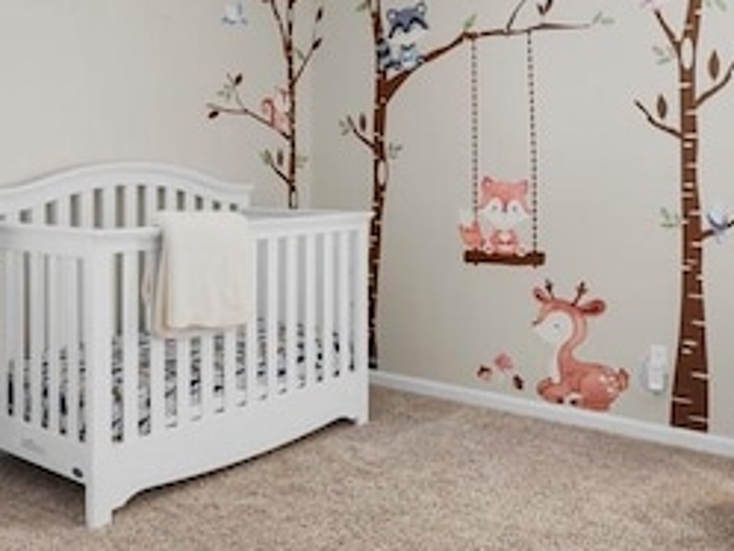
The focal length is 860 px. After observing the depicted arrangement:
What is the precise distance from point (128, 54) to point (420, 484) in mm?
2047

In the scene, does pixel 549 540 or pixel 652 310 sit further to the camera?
pixel 652 310

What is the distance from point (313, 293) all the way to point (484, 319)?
0.89 m

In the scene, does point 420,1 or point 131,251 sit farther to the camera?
point 420,1

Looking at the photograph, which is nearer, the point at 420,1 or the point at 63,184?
the point at 63,184

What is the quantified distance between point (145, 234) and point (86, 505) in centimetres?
82

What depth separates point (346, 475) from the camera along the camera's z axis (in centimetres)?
305

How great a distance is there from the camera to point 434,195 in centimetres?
403

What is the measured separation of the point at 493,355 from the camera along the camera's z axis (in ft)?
12.9

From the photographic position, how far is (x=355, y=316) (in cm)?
360

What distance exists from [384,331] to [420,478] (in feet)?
4.36

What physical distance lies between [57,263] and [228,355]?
2.16 ft

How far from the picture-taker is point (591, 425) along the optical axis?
3.65 meters

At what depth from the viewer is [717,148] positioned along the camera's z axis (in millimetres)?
3264

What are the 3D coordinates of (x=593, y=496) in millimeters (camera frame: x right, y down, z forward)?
(713, 686, 2911)

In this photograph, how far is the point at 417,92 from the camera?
13.2ft

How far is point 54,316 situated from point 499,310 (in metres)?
1.94

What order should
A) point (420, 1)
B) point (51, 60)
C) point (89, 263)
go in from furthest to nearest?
point (420, 1), point (51, 60), point (89, 263)

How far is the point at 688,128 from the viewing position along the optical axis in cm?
331

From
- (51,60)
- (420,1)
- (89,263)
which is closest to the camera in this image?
(89,263)

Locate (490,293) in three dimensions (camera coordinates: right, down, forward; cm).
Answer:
(54, 6, 390)

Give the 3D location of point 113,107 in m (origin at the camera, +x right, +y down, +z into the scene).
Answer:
(-1.05, -0.70, 3.45)

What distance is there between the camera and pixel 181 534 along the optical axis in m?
2.56
